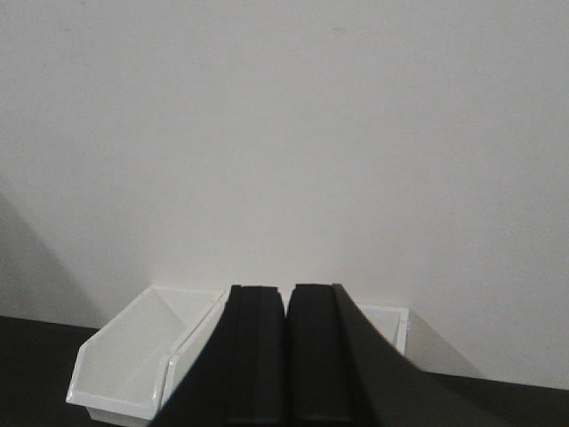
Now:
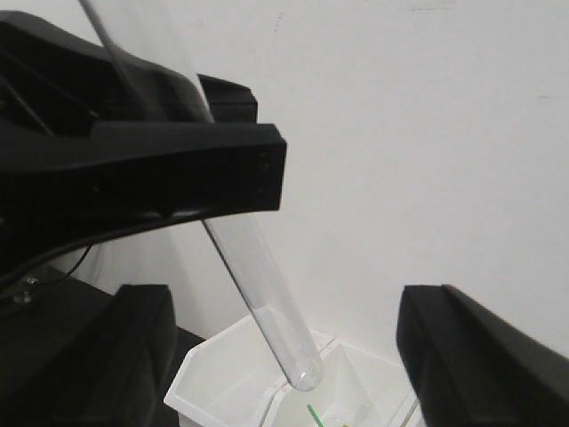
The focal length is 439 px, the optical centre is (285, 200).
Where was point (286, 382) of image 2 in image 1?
[180, 345]
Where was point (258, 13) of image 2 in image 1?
out of view
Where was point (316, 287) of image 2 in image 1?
[197, 250]
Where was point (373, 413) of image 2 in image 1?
hidden
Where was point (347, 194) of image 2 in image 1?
[200, 156]
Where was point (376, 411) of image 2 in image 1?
hidden
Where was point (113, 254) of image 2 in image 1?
out of view
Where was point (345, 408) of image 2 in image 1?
hidden
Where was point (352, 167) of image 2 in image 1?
[197, 129]
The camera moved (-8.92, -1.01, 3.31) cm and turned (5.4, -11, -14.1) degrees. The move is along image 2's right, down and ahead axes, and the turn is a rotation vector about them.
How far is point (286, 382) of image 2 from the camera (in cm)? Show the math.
In image 1: (180, 345)
Lens distortion: small
Corrected for the turn = (180, 345) rotated by (-5.4, 11, 14.1) degrees = (227, 366)
Shift in x = 227 − 286 = -59 px
Pixels from centre = 227 − 285 = -58 px
Depth = (focal length × move right − pixels from centre × move ahead) ÷ shift = (439 × (-8.92) − (-58) × 3.31) ÷ (-59) = (-3915.88 − (-191.98)) ÷ (-59) = -3723.9 ÷ (-59) = 63.1 cm
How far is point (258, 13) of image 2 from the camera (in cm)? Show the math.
In image 1: out of view, so can't triangulate
Depth ≈ 77.5 cm
